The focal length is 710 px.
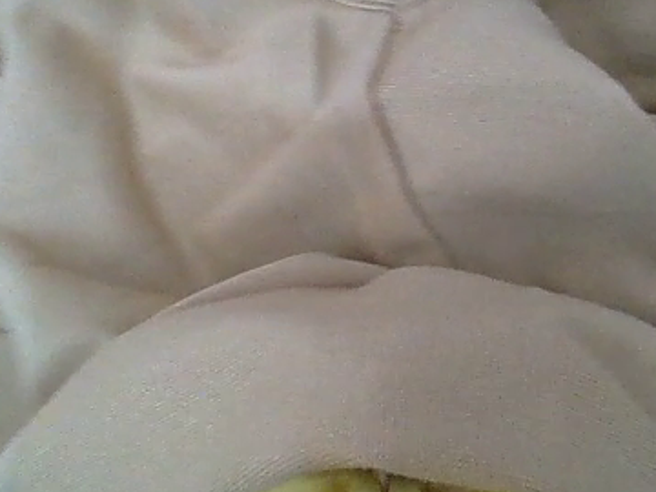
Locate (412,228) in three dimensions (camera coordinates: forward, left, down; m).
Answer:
(0.132, -0.016, -0.003)

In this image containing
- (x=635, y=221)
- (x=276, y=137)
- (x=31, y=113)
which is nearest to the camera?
(x=635, y=221)

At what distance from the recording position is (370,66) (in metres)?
0.130

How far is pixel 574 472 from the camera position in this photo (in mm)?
77

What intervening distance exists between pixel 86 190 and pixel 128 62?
3.1 centimetres

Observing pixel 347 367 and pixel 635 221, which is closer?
pixel 347 367

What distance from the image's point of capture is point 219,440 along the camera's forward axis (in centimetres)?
8.8

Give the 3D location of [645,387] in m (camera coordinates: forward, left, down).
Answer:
(0.097, -0.045, 0.020)

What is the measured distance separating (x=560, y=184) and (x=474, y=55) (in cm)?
2.6

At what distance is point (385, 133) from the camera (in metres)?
0.128

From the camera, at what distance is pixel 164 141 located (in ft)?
0.548

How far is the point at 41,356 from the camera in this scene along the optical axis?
0.566ft

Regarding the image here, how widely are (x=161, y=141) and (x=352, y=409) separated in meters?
0.104

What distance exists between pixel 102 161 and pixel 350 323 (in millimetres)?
100

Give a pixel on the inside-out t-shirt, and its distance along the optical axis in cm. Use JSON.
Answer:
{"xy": [345, 155], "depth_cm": 13.4}

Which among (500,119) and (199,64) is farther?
(199,64)

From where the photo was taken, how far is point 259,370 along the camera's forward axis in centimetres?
9.1

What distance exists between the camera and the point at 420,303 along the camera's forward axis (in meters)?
0.096
